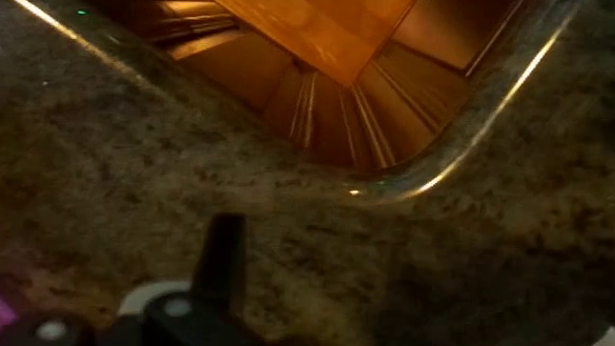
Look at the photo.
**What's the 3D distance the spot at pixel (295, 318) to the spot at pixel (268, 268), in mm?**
33 mm

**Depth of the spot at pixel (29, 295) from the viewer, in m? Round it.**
0.39 m

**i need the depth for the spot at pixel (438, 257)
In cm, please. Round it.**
38 cm

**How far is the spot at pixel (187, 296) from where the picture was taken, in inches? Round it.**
5 in

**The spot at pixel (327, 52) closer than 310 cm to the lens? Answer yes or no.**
Yes

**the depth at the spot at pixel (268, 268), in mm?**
383 mm

